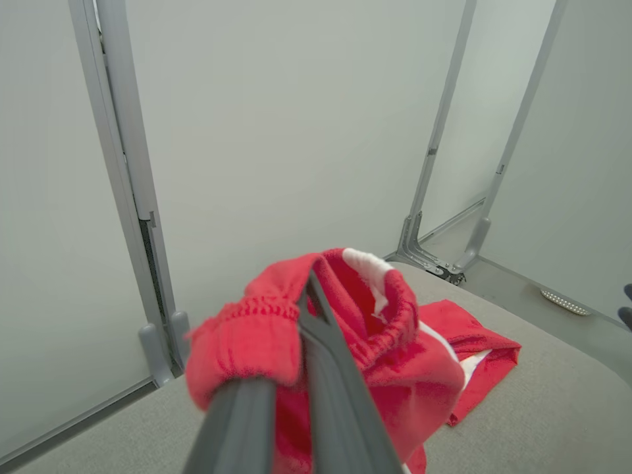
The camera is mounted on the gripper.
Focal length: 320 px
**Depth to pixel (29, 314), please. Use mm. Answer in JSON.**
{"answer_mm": 503}

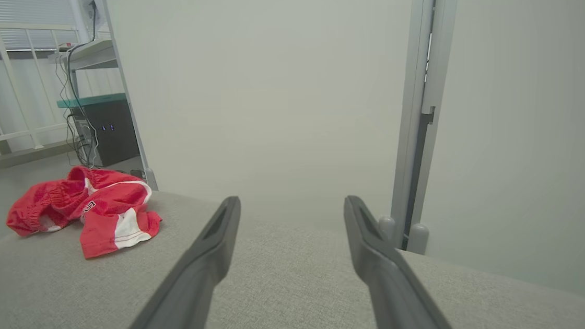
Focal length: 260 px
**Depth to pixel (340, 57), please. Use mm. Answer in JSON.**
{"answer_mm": 570}

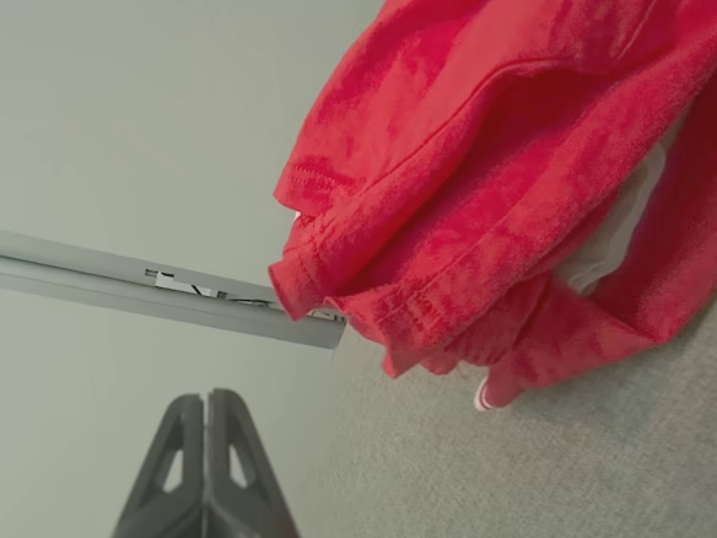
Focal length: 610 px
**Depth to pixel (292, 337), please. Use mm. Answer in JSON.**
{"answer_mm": 784}

